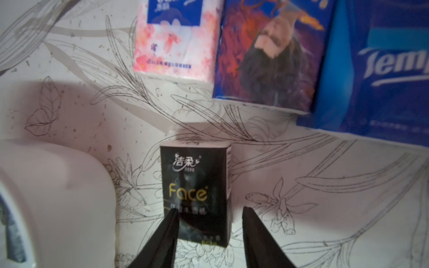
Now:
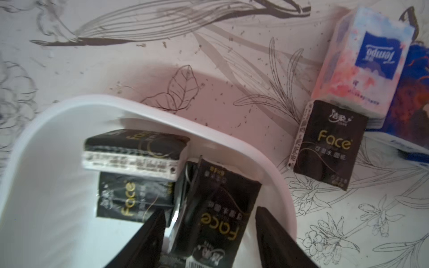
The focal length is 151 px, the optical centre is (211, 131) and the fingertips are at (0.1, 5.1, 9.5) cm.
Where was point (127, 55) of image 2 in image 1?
[7, 83]
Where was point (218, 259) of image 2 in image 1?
out of view
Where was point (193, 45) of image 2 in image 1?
[46, 54]
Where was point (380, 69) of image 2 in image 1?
[181, 16]
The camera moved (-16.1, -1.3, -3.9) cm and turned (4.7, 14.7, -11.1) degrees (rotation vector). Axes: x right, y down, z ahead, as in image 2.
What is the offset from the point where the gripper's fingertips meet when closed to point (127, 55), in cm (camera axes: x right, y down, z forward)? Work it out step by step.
Same point in image 1: (7, 83)
Lens distortion: small
Corrected for the turn = (7, 83) rotated by (-4.7, -14.7, 11.1) degrees = (-125, 12)
Shift in x = -125 - 127 = -252 px
Pixels from centre = -125 - 211 = -336 px
Depth = (focal length · move right - pixels from centre · move ahead) / shift = (151 · (-16.1) - (-336) · (-3.9)) / (-252) = (-2431.1 - 1310.4) / (-252) = -3741.5 / (-252) = 14.8 cm
Right of the camera ≈ -8.3 cm
Down from the camera ≈ -6.9 cm
Offset = (right, down, depth) - fingertips = (-8.3, -6.9, 14.8) - (0.1, 5.1, 9.5) = (-8.4, -12.0, 5.3) cm
Would closing now pinch that exact spot? no
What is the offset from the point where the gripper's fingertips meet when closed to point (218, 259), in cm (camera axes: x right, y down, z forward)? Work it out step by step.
Same point in image 1: out of view, so can't triangulate
Depth by eye ≈ 10.0 cm
Right of the camera ≈ 0.5 cm
Down from the camera ≈ 7.9 cm
Offset = (right, down, depth) - fingertips = (0.5, 7.9, 10.0) - (0.1, 5.1, 9.5) = (0.4, 2.8, 0.5) cm
Would closing now pinch that exact spot? no
